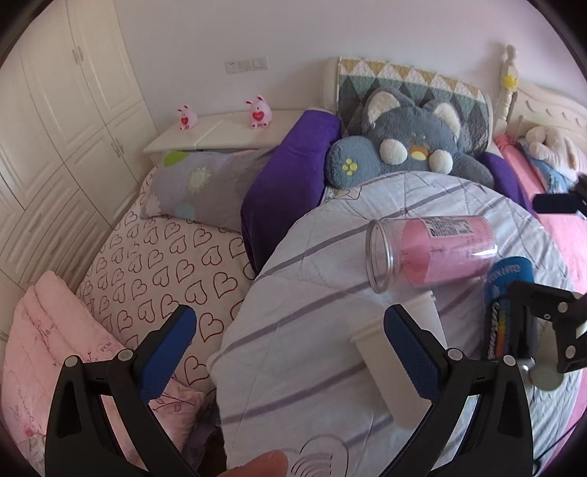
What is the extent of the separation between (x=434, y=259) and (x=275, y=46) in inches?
46.48

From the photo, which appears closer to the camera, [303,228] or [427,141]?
[303,228]

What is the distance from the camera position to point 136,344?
60.6 cm

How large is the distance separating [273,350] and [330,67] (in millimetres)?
991

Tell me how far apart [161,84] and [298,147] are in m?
1.313

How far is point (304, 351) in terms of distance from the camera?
7.06 inches

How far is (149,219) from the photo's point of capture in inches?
38.43

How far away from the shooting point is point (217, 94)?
111.4 cm

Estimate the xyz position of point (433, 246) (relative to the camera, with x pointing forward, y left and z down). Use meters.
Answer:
(0.159, -0.119, 0.004)

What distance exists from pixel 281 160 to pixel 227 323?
0.504 m

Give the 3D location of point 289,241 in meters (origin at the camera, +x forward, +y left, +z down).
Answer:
(0.263, -0.001, 0.000)

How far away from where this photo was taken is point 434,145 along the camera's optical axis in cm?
60.9

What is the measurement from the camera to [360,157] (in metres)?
0.685

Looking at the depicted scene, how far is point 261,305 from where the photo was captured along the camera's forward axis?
21.6 centimetres

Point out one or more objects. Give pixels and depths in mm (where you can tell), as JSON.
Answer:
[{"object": "pink label", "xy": [433, 253], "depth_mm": 158}, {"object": "grey plush cat", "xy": [411, 143], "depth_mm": 634}, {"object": "blue sleeve", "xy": [508, 305]}, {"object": "folded pink quilt", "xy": [48, 352]}, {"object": "purple cushion", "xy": [286, 176], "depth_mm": 557}, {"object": "striped white cloth", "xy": [294, 294], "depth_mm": 215}]

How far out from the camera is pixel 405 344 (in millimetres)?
81

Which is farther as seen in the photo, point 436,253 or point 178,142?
point 178,142

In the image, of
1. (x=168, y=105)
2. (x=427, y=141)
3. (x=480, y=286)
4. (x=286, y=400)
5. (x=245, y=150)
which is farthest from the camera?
(x=168, y=105)
